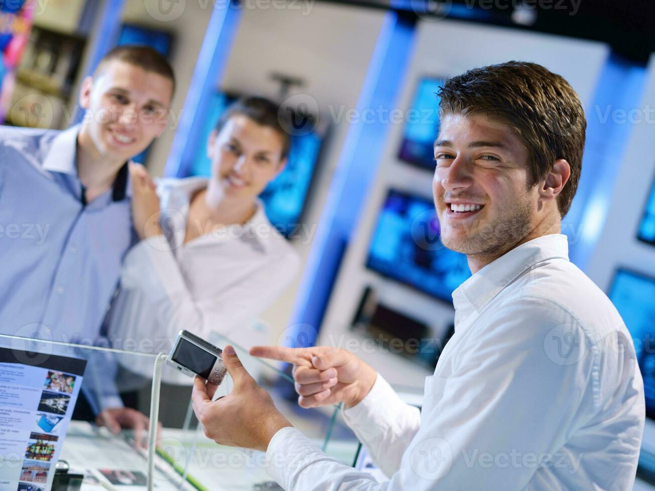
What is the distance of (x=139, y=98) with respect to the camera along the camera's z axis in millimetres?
3011

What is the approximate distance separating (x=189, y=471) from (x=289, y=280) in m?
2.72

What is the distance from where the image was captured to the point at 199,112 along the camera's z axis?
4293 millimetres

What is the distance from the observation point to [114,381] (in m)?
1.43

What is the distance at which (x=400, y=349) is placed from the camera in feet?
14.8

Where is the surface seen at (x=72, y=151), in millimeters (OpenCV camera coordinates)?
(-1168, -431, 2847)

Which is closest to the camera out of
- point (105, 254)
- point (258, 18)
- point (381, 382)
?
point (381, 382)

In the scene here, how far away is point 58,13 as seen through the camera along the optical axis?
403cm

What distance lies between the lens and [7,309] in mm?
2764

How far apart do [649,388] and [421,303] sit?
162cm

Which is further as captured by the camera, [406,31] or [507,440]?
[406,31]

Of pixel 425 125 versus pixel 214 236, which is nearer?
pixel 214 236

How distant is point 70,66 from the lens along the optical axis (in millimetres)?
3994

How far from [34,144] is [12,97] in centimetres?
152

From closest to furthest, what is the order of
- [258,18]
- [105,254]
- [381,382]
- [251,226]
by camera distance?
[381,382] → [105,254] → [251,226] → [258,18]

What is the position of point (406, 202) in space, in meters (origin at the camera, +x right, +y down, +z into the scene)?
(0.59, -0.32, 4.63)

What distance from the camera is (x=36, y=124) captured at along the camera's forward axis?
4.03 m

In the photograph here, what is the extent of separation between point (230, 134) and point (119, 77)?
0.78 meters

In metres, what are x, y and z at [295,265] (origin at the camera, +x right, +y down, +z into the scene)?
(-0.22, 0.14, 4.31)

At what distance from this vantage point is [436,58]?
4.61 meters

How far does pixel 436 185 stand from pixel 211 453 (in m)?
0.89

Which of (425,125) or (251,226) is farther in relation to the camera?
(425,125)

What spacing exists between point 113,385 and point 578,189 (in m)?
3.16
